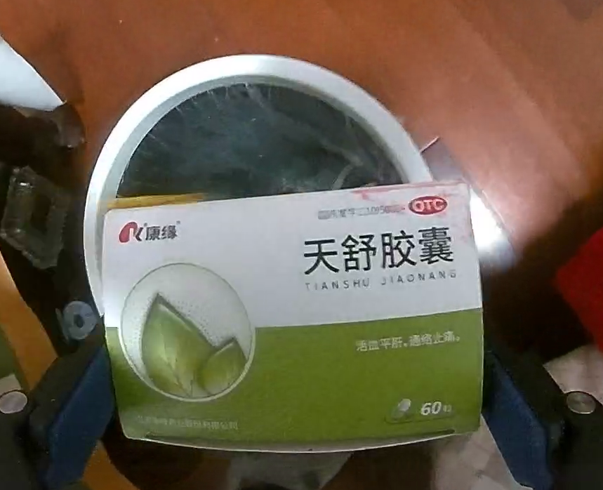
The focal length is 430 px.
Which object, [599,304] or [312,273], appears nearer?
[312,273]

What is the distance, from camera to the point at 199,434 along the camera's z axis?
9.2 cm

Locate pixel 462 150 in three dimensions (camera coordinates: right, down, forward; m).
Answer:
(0.187, -0.105, 0.468)

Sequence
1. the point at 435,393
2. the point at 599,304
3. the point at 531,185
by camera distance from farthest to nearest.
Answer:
the point at 531,185 → the point at 599,304 → the point at 435,393

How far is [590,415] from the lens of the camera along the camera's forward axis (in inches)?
2.73

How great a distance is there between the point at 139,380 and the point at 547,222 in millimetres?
488

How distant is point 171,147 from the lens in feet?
1.024

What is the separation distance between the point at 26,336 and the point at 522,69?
1.934 ft

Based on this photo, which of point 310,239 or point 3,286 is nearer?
point 310,239

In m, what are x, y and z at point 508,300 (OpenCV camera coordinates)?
(0.248, 0.071, 0.478)

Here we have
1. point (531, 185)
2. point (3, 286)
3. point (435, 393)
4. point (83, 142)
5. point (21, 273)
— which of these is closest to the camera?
point (435, 393)

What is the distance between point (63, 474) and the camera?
0.224 feet

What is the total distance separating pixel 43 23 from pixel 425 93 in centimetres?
66.5

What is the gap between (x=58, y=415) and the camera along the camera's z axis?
7.1cm

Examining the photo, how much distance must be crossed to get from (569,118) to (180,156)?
0.432m

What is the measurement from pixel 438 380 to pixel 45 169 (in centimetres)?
64.9

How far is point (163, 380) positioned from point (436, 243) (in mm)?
68

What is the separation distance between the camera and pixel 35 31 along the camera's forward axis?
613 millimetres

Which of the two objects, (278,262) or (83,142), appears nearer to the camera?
(278,262)

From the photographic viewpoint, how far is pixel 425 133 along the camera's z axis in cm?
47.6

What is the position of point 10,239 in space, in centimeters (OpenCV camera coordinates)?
(-43.2, 0.4, 54.1)

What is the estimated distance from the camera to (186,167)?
34.5 cm

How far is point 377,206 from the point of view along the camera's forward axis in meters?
0.091
